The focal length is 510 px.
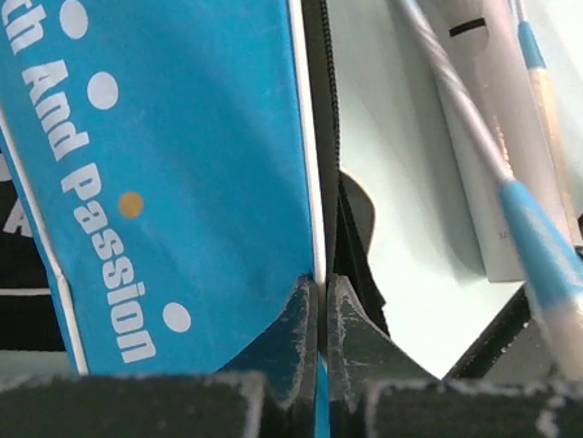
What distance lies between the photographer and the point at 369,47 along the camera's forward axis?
1.237 feet

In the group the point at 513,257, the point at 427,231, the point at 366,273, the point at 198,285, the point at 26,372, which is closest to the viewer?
the point at 198,285

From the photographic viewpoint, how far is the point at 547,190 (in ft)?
1.126

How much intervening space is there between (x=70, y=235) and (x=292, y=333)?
11.9 centimetres

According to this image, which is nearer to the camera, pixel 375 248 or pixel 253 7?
pixel 253 7

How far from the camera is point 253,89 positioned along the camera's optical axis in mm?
139

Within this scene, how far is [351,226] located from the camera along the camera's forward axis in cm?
30.5

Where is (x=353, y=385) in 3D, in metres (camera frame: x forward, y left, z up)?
(0.073, -0.009, -0.024)

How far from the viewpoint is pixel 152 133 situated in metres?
0.159

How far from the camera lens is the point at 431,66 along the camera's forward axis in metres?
0.381

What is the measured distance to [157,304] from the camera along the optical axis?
0.166 metres

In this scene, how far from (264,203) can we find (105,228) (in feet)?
0.207

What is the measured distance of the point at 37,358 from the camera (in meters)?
0.256

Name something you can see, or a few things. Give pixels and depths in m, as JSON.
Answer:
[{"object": "tabletop", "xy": [392, 143], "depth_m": 0.372}]

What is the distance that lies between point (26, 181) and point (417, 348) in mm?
267

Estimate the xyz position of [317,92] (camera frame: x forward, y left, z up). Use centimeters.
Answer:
(13.8, -0.7, 3.4)

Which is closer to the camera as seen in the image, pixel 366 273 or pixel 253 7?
pixel 253 7

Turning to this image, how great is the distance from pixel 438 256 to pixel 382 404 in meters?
0.357
